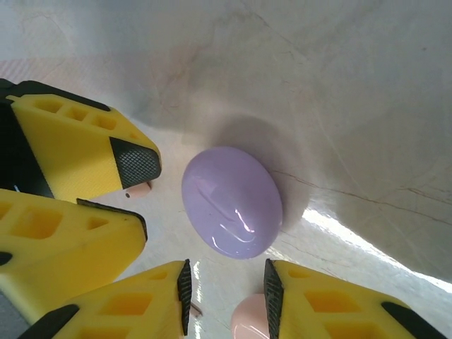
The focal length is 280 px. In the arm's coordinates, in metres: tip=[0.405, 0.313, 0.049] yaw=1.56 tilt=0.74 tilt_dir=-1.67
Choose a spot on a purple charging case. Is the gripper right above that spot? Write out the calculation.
Purple charging case: at (232, 201)
Where the gripper would land: (259, 248)
Gap right in the image ≈ -0.011 m
Gap up in the image ≈ 0.017 m
Image right, in the arm's axes = (cos(yaw), sin(yaw)) = (cos(1.56), sin(1.56)) = (0.011, 1.000)
Image up, in the arm's axes = (-sin(yaw), cos(yaw)) = (-1.000, 0.011)
Move = gap right × image right + gap up × image up = -0.011 × (0.011, 1.000) + 0.017 × (-1.000, 0.011) = (-0.017, -0.011) m
Goal = tip + move = (0.405, 0.313) + (-0.017, -0.011) = (0.388, 0.302) m
Distance to move = √((-0.017)² + (-0.011)²) = 0.02025 m
Lined up (within 0.02 m)? 0.02025 ≥ 0.02, so no
